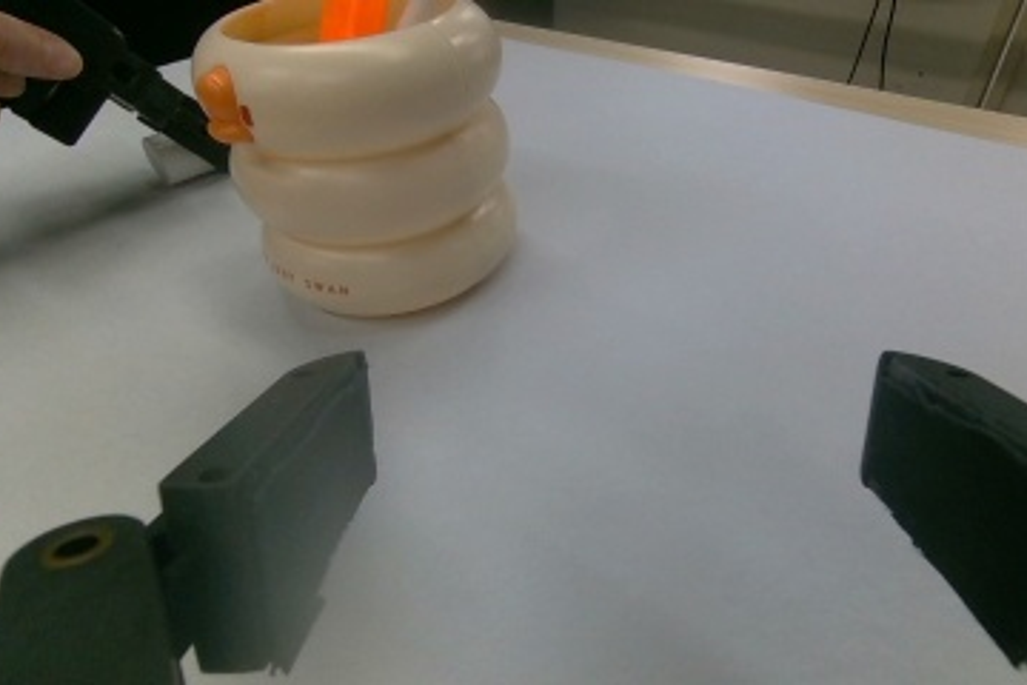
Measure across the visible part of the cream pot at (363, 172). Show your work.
Physical size ≈ 9.4 cm
Edges: (231, 166), (506, 143)
Size in pixels = sqrt((506 - 231)^2 + (166 - 143)^2) = 276 px
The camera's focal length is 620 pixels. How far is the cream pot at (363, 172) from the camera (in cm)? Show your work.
Depth = focal length * physical size / size in pixels = 620 * 9.4 / 276 = 21.1 cm
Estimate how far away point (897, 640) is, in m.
0.140
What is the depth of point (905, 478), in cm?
8.9
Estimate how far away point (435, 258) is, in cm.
22.1
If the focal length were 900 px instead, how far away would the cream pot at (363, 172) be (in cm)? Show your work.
Depth = focal length * physical size / size in pixels = 900 * 9.4 / 276 = 30.7 cm
